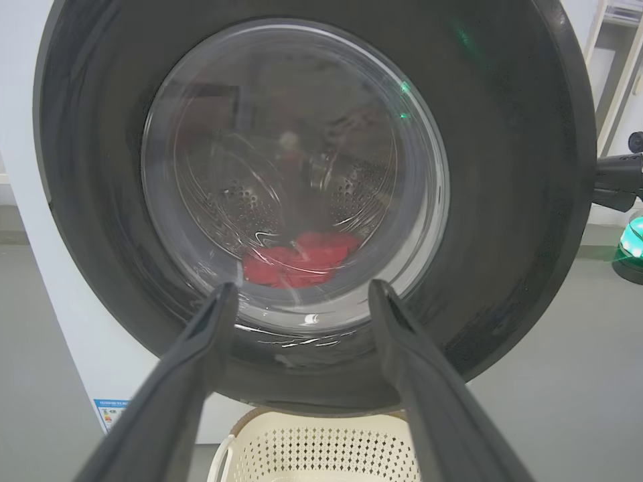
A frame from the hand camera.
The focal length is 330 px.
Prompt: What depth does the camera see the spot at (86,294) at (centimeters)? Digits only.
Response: 40.0

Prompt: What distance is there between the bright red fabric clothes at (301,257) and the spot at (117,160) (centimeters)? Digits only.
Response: 24.4

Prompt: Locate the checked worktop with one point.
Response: Checked worktop not found.

